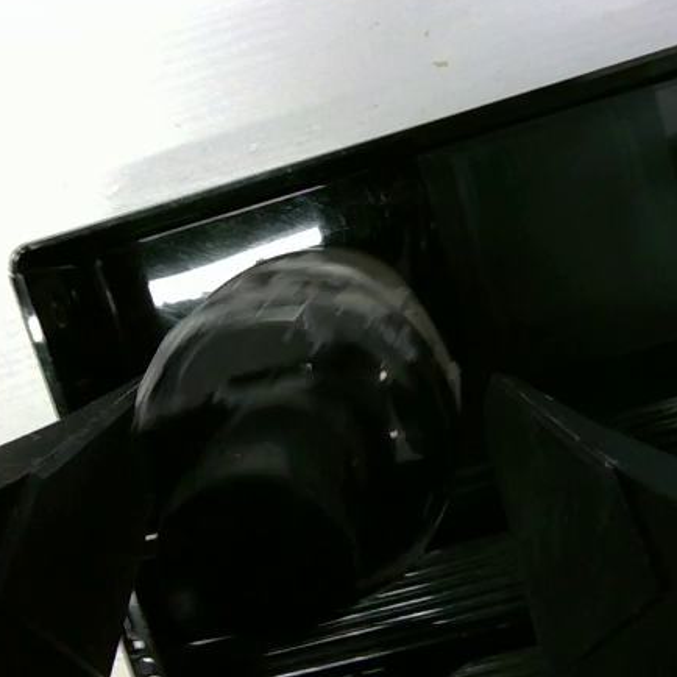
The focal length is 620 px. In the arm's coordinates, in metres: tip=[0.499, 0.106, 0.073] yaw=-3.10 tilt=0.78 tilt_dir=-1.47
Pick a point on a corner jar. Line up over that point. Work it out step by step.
Corner jar: pixel (284, 429)
Going straight down, the gripper lands at: (325, 387)
Gap right in the image ≈ -0.001 m
Gap up in the image ≈ 0.009 m, after correcting for the viewing angle (in raw pixels, the point is below the landing spot)
Image right, in the arm's axes = (cos(yaw), sin(yaw)) = (cos(-3.10), sin(-3.10)) = (-0.999, -0.042)
Image up, in the arm's axes = (-sin(yaw), cos(yaw)) = (0.042, -0.999)
Move = gap right * image right + gap up * image up = -0.001 * (-0.999, -0.042) + 0.009 * (0.042, -0.999) = (0.001, -0.009) m
Goal = tip + move = (0.499, 0.106) + (0.001, -0.009) = (0.500, 0.097) m
Length of the move = sqrt(0.001^2 + (-0.009)^2) = 0.009 m
Already lined up (within 0.02 m)? 0.009 < 0.02, so yes
